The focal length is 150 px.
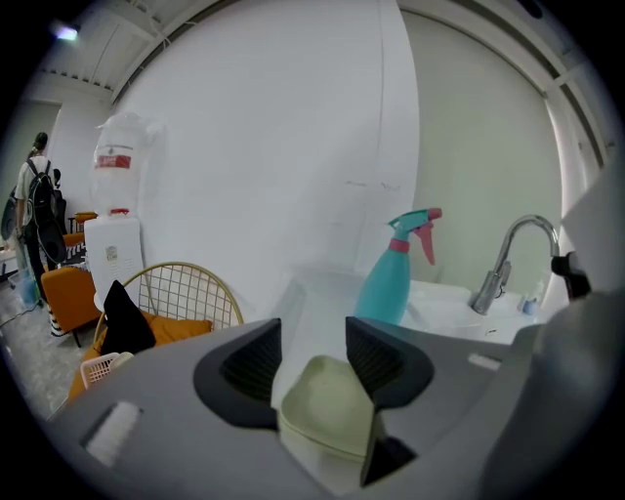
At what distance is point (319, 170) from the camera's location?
0.299 meters

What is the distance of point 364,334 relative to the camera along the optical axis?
74mm

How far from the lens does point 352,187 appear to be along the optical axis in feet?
0.962

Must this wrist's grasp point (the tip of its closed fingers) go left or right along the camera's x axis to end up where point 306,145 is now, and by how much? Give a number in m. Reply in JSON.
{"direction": "left", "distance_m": 0.028}

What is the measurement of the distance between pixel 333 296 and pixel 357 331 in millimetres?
203

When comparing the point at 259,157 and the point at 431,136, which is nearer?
the point at 259,157

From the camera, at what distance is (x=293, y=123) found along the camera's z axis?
28.7 cm

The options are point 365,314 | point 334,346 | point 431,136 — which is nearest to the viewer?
point 334,346

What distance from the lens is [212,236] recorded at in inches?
15.00

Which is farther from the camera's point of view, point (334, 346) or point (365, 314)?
point (365, 314)

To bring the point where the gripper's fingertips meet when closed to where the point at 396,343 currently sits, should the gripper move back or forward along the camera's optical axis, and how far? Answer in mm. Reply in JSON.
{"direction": "back", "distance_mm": 56}

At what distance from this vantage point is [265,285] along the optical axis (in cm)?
37.2

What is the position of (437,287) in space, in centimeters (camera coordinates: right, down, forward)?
(31.8, 10.2, 30.9)

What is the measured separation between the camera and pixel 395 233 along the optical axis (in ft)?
0.675

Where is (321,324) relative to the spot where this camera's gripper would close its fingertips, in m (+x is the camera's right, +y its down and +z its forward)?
(0.003, 0.070, 0.111)

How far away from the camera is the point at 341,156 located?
0.285 meters

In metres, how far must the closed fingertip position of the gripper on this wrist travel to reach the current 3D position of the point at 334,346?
0.119

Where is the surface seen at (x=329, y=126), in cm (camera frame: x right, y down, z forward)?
(3.3, -27.6, 27.6)

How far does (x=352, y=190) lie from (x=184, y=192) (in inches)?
20.71

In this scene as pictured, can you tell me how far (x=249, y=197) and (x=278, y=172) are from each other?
9.7cm

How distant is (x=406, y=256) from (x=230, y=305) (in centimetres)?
43.7

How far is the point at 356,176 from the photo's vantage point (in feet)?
0.942

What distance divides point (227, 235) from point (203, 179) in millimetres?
197

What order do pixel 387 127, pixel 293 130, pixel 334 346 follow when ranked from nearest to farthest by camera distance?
pixel 334 346 → pixel 387 127 → pixel 293 130

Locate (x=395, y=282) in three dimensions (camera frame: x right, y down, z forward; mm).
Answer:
(118, 50, 196)

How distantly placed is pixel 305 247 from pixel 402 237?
20.5cm
